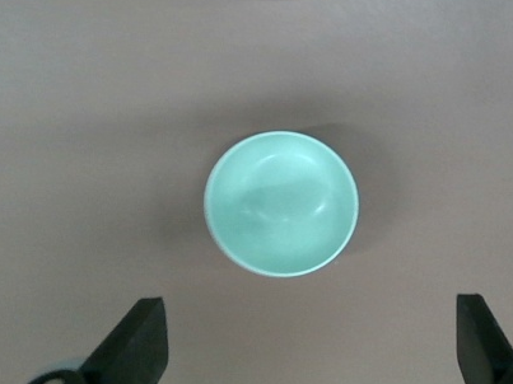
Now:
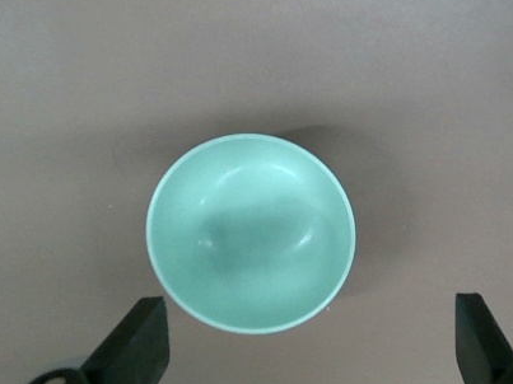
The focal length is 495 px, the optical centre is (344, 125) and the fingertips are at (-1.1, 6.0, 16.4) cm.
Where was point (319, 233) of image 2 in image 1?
[330, 205]
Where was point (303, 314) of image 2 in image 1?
[317, 264]
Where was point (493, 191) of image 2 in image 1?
[463, 173]
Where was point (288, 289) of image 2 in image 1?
[305, 245]
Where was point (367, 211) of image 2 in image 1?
[366, 188]
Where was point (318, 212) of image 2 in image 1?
[330, 189]
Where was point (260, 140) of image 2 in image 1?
[287, 135]
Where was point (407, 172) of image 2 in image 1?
[397, 159]
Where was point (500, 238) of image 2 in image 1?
[469, 209]
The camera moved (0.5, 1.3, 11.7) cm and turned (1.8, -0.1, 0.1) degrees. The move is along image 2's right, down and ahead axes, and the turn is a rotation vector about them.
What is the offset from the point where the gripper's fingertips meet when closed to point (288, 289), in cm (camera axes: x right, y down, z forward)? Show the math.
In image 1: (305, 245)
Lens distortion: small
Corrected for the turn = (305, 245) rotated by (-1.8, 0.1, -0.1) degrees = (306, 262)
Parallax in y = 262 − 289 = -27 px
Pixels from centre = 262 − 125 = 137 px
Depth = (focal length × move down − pixels from centre × move ahead) / parallax = (495 × 1.3 − 137 × 11.7) / (-27) = (643.5 − 1602.9) / (-27) = -959.4 / (-27) = 35.5 cm
Right of the camera = (x − centre x) × depth / focal length = (288 − 344) × 35.5 / 495 = -4.0 cm
Down from the camera = (y − centre y) × depth / focal length = (289 − 125) × 35.5 / 495 = 11.8 cm
Offset = (right, down, depth) − fingertips = (-4.0, 11.8, 35.5) − (-1.1, 6.0, 16.4) = (-2.9, 5.8, 19.1) cm
Between the fingers? no
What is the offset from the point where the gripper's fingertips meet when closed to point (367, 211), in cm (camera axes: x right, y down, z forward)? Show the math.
In image 1: (366, 188)
Lens distortion: small
Corrected for the turn = (366, 188) rotated by (-1.8, 0.1, -0.1) degrees = (367, 204)
Parallax in y = 204 − 211 = -7 px, too small to triangulate
Depth by eye ≈ 36.4 cm
Right of the camera = (x − centre x) × depth / focal length = (367 − 344) × 36.4 / 495 = 1.7 cm
Down from the camera = (y − centre y) × depth / focal length = (211 − 125) × 36.4 / 495 = 6.3 cm
Offset = (right, down, depth) − fingertips = (1.7, 6.3, 36.4) − (-1.1, 6.0, 16.4) = (2.8, 0.3, 20.0) cm
Between the fingers? no
